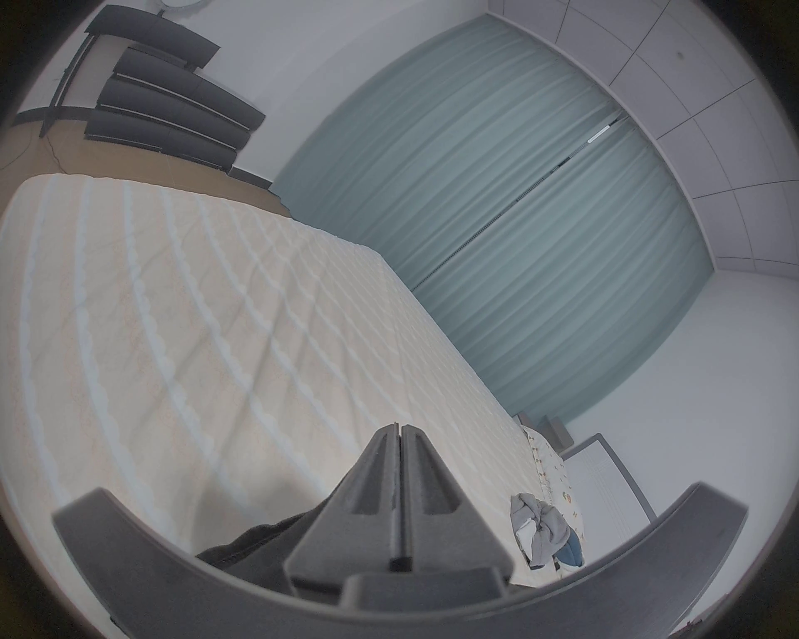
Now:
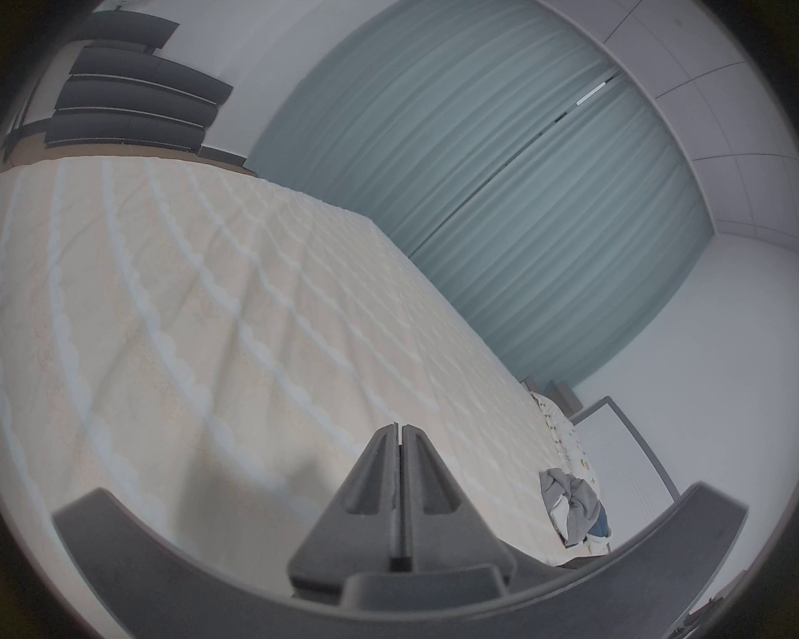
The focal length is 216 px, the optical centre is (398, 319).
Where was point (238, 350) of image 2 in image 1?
[269, 355]
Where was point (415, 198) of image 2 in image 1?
[421, 237]
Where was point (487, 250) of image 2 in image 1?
[485, 288]
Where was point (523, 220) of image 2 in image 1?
[520, 261]
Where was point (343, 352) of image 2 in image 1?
[340, 367]
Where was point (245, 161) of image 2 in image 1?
[270, 185]
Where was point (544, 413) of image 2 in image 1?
[532, 446]
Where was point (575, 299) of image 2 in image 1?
[569, 337]
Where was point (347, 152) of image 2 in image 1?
[363, 190]
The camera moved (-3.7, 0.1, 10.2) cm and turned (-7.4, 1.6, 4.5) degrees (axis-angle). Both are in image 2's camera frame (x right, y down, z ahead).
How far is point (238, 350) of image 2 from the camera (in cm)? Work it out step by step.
Same point in image 1: (269, 355)
Lens distortion: too large to triangulate
Depth ≈ 16.8 cm
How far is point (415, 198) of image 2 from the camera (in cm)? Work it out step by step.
Same point in image 1: (421, 237)
Lens distortion: too large to triangulate
Depth ≈ 125.4 cm
